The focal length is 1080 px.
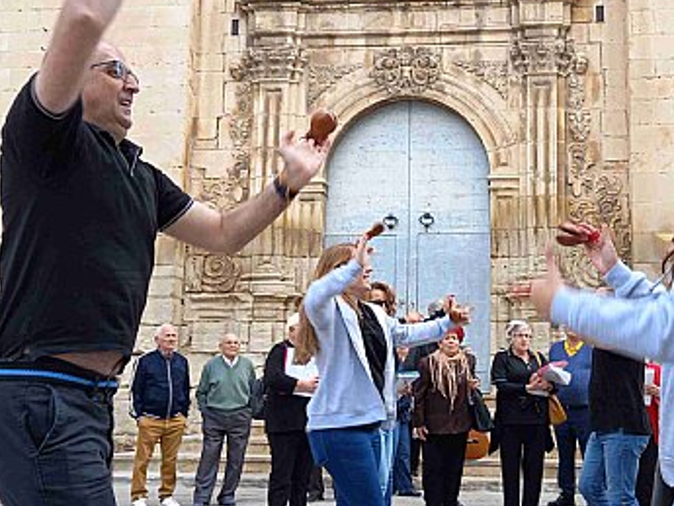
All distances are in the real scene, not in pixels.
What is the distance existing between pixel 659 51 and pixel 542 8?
5.53ft

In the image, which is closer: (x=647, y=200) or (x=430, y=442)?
(x=430, y=442)

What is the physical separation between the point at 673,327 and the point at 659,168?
11766 mm

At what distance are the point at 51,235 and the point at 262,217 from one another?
2.20 ft

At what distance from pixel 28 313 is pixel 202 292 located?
12052 millimetres

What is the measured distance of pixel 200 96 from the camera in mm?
15319

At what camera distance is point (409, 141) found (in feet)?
48.9

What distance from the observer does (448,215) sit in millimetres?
14666

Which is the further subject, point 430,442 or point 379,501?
point 430,442

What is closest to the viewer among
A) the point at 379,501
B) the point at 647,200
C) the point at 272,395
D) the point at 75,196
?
the point at 75,196

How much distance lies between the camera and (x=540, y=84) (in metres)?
14.3

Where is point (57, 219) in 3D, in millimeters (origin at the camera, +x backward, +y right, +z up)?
(-2698, -678, 82)

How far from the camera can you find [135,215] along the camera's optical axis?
2.86 m

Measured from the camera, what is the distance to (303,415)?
27.3 ft

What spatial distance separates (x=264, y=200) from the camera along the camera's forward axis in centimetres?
315

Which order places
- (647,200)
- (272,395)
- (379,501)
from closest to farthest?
(379,501) → (272,395) → (647,200)

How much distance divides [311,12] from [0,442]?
13038 millimetres

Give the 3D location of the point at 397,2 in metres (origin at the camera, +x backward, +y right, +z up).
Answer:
(-14.90, 0.84, 3.47)

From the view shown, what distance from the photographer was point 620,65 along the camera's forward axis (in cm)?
1417

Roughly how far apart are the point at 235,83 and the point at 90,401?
42.2 ft

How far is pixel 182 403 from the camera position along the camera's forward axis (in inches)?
424

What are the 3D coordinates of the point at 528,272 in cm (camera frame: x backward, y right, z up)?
(-1404, 251, -26)

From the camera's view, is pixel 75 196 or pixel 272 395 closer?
pixel 75 196
